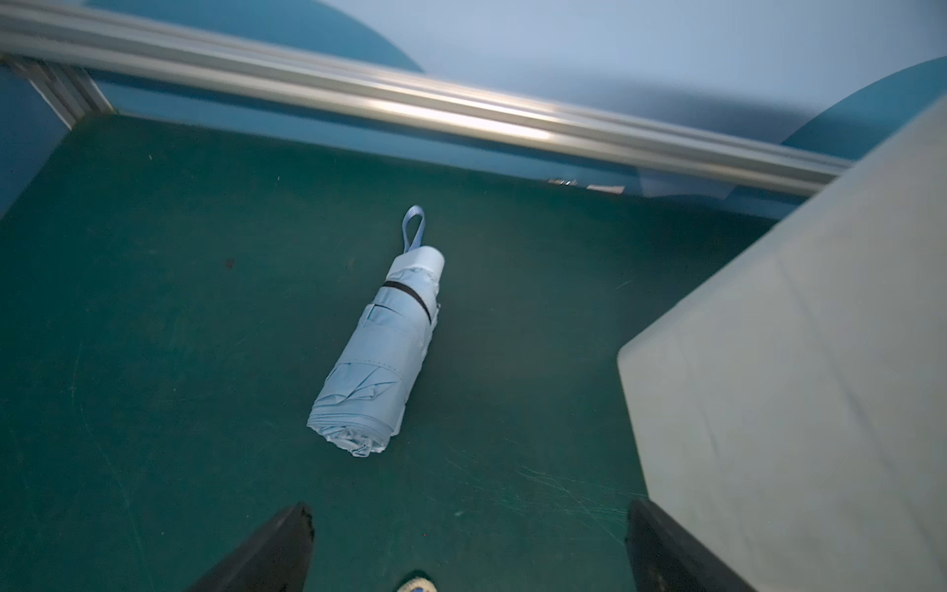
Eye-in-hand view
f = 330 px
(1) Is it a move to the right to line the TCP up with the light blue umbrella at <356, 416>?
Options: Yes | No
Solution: No
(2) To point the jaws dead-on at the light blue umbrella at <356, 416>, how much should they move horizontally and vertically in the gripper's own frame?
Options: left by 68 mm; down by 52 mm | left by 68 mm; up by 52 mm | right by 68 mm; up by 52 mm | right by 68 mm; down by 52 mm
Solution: left by 68 mm; down by 52 mm
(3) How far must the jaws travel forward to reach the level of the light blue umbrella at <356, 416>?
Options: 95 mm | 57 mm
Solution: 95 mm
